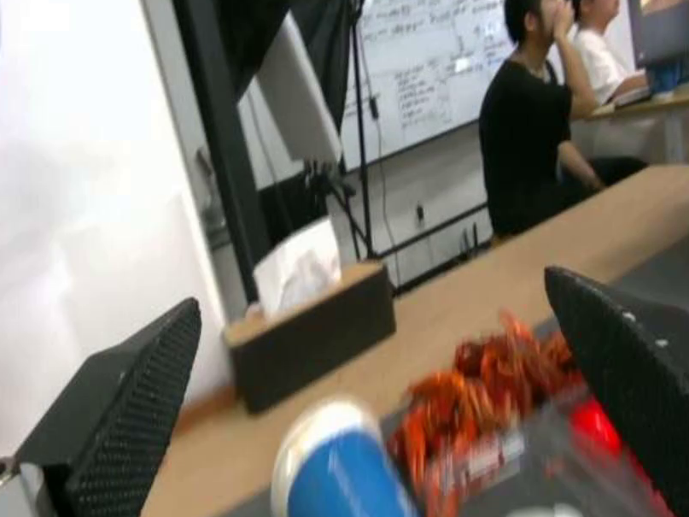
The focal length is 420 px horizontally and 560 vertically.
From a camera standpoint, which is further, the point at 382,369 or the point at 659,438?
the point at 382,369

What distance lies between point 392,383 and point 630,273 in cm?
31.2

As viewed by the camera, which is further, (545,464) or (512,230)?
(512,230)

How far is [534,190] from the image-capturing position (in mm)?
1814

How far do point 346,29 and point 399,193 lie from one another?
1651 millimetres

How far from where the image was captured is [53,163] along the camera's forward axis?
0.51m

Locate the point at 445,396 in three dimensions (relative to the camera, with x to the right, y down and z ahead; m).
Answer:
(0.089, 0.092, 0.371)

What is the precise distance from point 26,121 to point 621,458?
64.5 centimetres

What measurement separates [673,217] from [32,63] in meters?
0.88

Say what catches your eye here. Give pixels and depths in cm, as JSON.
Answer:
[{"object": "whiteboard", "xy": [429, 51], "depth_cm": 262.7}]

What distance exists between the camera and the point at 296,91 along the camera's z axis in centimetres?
119.6

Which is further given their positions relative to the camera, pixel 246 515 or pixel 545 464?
pixel 246 515

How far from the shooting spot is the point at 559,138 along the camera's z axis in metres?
1.74

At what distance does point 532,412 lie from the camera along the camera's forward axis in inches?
13.90

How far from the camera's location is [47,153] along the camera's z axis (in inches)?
19.75

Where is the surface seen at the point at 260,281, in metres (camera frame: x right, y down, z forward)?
(-0.118, 0.025, 0.581)

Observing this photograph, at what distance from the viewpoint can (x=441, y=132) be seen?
2712 mm

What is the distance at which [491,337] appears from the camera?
1.418ft
